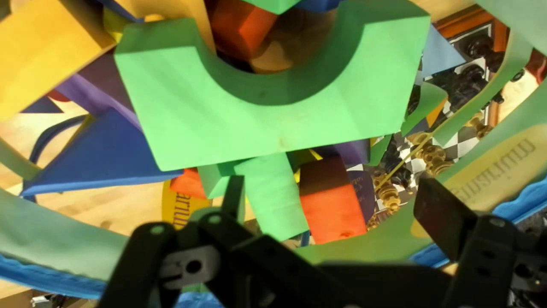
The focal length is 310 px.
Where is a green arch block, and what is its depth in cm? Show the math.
Position in the image: (265, 123)
Edge pixels: (130, 99), (418, 66)
Size in the image = sqrt((418 - 130)^2 + (99 - 66)^2) = 290 px
Real size ≈ 15.0 cm
Depth = focal length * real size / size in the image = 310 * 15.0 / 290 = 16.0 cm
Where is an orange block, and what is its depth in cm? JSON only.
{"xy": [333, 209], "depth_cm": 21.0}
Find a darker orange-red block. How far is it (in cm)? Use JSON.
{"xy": [241, 25], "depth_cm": 16.9}
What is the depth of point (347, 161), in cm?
28.2
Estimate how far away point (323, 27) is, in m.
0.205
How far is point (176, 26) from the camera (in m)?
0.160
